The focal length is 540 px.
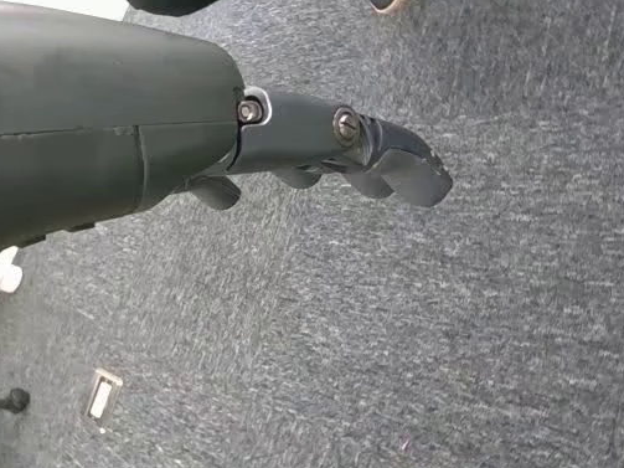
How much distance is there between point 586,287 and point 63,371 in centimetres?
87.1

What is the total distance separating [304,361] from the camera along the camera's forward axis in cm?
70.5

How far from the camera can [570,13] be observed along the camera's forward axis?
0.705 metres

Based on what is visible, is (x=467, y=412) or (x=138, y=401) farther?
(x=138, y=401)

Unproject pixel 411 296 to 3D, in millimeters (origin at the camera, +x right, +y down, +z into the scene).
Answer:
(117, 75, 665)

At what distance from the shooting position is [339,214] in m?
0.769

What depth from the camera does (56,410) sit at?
939 millimetres

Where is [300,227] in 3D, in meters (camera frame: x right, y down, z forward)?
(-0.019, -0.009, 0.796)

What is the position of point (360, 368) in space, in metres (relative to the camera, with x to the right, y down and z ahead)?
(0.057, 0.164, 0.662)

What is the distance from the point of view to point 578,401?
540 mm

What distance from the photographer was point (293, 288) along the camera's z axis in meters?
0.760

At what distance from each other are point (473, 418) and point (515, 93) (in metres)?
0.394

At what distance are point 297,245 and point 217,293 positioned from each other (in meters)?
0.156

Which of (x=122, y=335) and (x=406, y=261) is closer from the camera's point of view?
(x=406, y=261)

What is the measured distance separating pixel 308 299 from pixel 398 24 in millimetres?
446

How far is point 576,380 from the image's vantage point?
54.8cm

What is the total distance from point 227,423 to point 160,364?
6.97 inches

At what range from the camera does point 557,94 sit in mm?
671

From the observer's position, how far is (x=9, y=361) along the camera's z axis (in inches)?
42.46

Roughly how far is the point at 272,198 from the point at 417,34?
323mm

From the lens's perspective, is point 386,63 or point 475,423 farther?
point 386,63
